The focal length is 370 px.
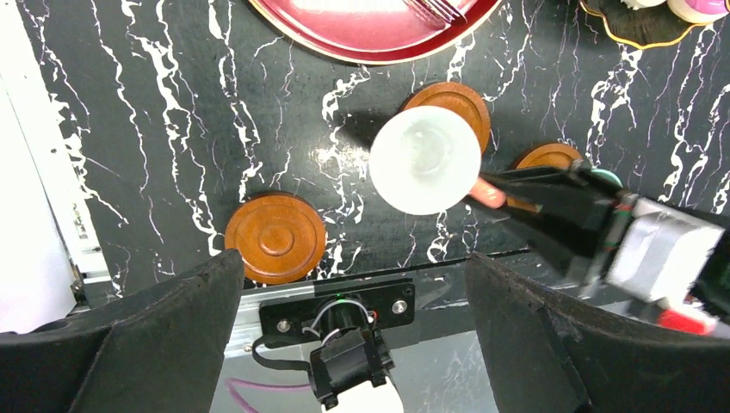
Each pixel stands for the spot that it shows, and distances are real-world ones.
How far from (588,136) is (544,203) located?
0.824 feet

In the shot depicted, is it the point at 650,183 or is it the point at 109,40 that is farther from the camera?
the point at 650,183

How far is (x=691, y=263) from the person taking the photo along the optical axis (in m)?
0.215

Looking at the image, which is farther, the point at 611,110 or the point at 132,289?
the point at 611,110

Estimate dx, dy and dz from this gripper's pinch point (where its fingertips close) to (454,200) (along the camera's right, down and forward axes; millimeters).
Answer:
(76, -25, 138)

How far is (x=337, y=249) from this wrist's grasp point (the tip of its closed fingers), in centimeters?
29.6

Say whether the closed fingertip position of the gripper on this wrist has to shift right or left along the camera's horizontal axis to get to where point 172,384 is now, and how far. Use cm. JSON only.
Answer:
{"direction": "left", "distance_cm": 4.4}

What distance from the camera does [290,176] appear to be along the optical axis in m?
0.397

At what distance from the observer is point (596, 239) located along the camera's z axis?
249 millimetres

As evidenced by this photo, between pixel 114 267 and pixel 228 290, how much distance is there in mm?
339

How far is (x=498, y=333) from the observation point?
11.3cm

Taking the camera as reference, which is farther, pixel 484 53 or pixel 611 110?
pixel 611 110

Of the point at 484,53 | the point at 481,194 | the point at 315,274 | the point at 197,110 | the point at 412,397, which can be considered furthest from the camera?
the point at 412,397

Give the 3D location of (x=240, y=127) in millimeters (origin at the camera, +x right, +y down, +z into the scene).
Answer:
(-116, -81, 367)

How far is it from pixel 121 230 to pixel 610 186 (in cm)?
44.2

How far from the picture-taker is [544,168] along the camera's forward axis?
32.2 cm

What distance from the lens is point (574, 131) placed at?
45.0cm

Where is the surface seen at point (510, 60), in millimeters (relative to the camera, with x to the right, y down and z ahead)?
(165, -161, 399)

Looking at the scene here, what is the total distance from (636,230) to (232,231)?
349mm

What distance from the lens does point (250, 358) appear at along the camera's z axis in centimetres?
48.1

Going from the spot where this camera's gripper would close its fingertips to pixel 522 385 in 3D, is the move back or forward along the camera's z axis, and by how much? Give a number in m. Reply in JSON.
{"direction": "back", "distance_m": 0.053}

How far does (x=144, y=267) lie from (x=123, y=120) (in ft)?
0.514

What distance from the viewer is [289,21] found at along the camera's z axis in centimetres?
33.5

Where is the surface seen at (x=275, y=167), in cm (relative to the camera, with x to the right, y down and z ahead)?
(-8.7, -4.5, 38.9)

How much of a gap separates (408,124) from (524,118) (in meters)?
0.217

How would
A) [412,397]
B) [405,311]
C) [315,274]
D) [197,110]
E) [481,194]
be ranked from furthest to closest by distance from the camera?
[412,397] → [405,311] → [315,274] → [197,110] → [481,194]

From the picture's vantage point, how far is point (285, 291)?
45.5 centimetres
